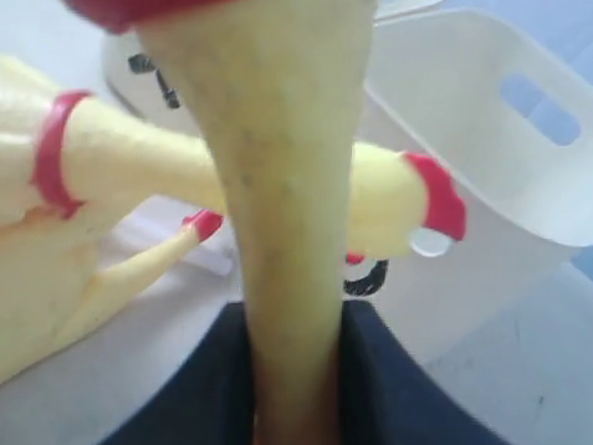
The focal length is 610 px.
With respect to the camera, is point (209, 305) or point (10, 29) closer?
point (209, 305)

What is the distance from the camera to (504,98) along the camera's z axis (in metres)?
0.548

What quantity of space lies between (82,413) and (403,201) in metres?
0.187

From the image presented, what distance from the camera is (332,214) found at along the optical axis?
93 millimetres

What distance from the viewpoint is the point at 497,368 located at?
442 mm

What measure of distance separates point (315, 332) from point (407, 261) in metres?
0.233

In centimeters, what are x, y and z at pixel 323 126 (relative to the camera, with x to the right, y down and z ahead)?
(0.4, -1.3, 8.4)

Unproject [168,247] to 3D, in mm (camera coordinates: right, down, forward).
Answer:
(-73, 14, 353)

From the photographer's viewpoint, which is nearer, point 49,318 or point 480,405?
point 49,318

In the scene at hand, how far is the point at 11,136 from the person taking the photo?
0.743 ft

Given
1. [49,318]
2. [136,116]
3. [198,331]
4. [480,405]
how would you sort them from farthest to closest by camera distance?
[136,116], [480,405], [198,331], [49,318]

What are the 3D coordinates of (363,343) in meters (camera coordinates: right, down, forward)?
(0.010, 0.018, 0.093)

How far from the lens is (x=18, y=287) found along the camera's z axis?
0.841ft

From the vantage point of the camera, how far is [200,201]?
0.245 m

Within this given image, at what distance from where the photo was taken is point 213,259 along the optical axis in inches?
15.58

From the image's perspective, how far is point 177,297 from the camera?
1.205 feet

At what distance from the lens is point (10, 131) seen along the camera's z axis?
22.7 centimetres

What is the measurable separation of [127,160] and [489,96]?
0.382m

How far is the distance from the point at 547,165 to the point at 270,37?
0.483m

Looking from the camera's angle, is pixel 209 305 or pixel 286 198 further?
pixel 209 305

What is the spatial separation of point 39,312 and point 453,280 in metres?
0.197

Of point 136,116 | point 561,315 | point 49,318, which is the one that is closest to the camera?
point 49,318

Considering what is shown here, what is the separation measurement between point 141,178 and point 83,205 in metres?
0.039
